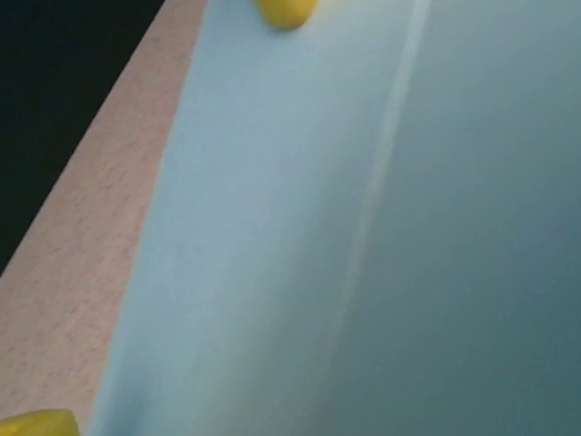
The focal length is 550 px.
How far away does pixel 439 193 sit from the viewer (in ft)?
0.239

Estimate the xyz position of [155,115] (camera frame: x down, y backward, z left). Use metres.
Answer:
(-0.081, -0.442, 0.107)

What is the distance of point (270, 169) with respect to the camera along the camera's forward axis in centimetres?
9.6

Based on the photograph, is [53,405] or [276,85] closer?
[276,85]

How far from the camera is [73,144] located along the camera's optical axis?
52.5 cm

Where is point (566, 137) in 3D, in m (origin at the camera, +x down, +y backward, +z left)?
(-0.010, -0.068, -0.034)

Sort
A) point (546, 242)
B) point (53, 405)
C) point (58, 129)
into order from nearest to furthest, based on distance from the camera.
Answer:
point (546, 242) → point (53, 405) → point (58, 129)

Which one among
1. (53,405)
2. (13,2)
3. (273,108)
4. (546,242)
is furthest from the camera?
(13,2)

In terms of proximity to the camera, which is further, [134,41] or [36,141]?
[134,41]

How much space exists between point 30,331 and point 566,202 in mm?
420

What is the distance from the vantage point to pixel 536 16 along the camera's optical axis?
0.070 meters

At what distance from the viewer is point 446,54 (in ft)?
0.243

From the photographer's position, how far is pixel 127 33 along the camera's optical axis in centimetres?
54.1

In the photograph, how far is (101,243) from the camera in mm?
400

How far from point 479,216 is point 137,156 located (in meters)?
0.388

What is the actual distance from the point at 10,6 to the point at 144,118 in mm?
158

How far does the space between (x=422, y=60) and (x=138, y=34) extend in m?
0.526

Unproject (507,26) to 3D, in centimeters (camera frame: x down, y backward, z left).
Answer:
(-2.5, -7.1, -2.8)

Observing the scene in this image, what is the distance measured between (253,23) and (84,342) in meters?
0.289

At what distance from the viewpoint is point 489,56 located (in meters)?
0.072

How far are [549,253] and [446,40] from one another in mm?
31

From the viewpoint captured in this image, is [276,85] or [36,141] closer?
[276,85]

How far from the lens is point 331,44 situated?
0.090 m
